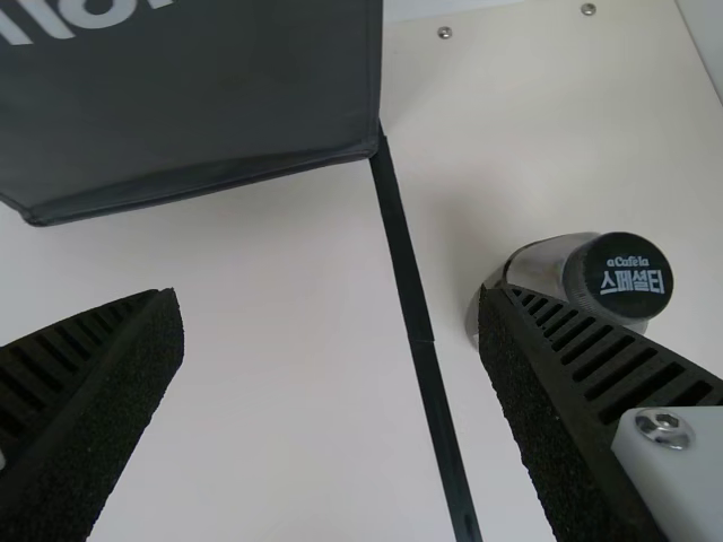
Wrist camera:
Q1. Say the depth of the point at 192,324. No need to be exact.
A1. Approx. 342 millimeters.

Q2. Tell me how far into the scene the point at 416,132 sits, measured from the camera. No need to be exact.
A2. Approx. 384 millimeters.

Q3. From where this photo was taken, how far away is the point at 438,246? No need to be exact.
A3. Approx. 359 millimeters.

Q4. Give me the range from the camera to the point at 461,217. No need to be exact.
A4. Approx. 365 millimeters.

